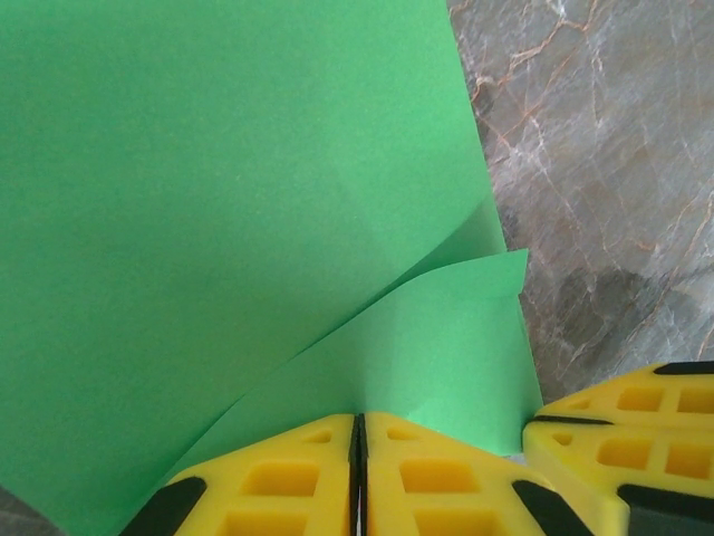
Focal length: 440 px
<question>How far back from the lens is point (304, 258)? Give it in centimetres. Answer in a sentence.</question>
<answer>Looking through the camera, point (304, 258) is about 7.5 centimetres away.</answer>
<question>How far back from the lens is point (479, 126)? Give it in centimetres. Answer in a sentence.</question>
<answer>Looking through the camera, point (479, 126) is about 8.8 centimetres away.</answer>
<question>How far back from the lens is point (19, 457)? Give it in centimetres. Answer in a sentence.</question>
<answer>Looking through the camera, point (19, 457) is about 6.1 centimetres away.</answer>
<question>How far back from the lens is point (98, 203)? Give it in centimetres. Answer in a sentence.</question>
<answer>Looking through the camera, point (98, 203) is about 5.7 centimetres away.</answer>
